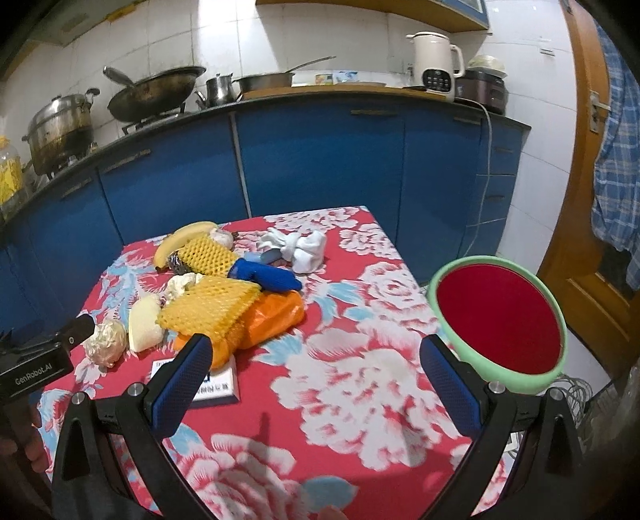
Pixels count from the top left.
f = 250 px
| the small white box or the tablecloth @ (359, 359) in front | the small white box |
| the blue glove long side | 8.7 cm |
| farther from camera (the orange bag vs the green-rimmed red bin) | the green-rimmed red bin |
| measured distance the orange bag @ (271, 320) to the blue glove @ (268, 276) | 5.0 cm |
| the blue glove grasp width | 2.7 cm |
